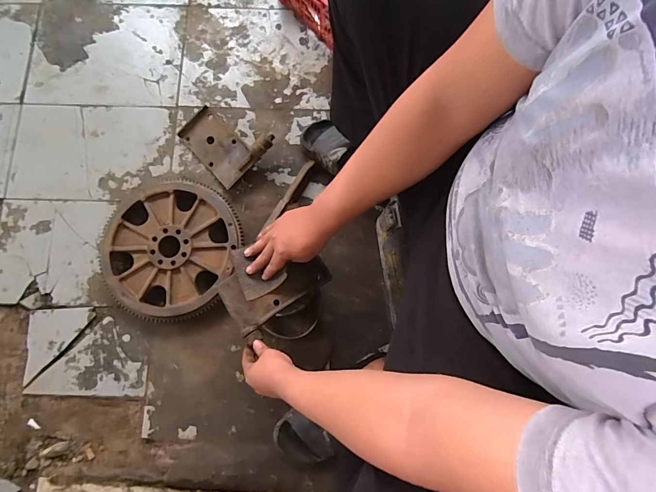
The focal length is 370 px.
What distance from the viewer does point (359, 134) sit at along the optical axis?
0.691 m

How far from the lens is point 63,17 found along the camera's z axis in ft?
2.994

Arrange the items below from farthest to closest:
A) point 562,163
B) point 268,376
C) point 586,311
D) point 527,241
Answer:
point 268,376 → point 527,241 → point 562,163 → point 586,311

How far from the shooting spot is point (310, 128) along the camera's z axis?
88.0cm

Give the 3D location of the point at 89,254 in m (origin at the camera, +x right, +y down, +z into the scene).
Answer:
(-0.546, 0.018, 0.825)

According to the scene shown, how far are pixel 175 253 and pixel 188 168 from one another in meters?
0.215

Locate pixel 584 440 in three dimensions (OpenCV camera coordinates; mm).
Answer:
(154, 117, 235)

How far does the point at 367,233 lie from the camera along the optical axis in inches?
33.59

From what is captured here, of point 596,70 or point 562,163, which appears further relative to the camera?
point 562,163

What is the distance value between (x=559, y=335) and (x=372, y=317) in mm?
586

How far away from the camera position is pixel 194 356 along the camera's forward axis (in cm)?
79.1

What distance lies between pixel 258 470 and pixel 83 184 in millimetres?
745

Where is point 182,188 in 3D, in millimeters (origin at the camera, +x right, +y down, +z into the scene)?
(-331, -129, 825)

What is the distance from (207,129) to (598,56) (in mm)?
796

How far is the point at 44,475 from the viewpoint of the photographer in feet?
2.367

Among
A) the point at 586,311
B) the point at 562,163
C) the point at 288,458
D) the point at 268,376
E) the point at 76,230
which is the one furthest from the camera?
the point at 76,230

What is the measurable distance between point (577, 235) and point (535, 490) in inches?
6.55

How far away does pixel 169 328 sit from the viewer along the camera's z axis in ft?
2.630

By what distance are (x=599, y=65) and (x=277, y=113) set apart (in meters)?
0.758

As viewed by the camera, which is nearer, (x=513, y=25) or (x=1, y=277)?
(x=513, y=25)

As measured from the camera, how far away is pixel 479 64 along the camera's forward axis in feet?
1.277

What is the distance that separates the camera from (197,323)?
813 millimetres

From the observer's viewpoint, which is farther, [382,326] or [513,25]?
[382,326]
